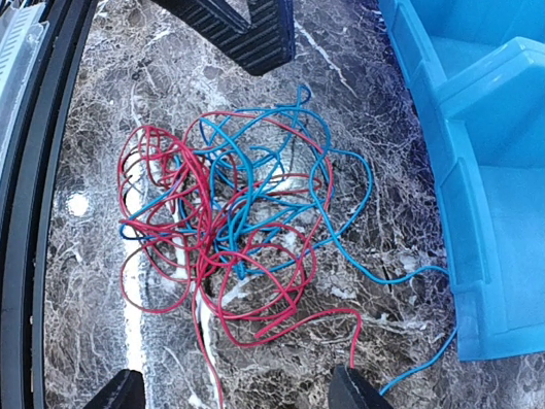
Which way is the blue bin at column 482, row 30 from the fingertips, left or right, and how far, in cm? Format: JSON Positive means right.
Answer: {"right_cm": 25.0}
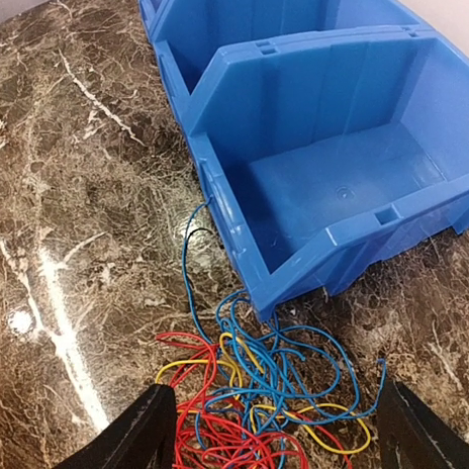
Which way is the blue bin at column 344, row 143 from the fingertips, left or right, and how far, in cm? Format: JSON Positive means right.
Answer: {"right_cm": 6.5}
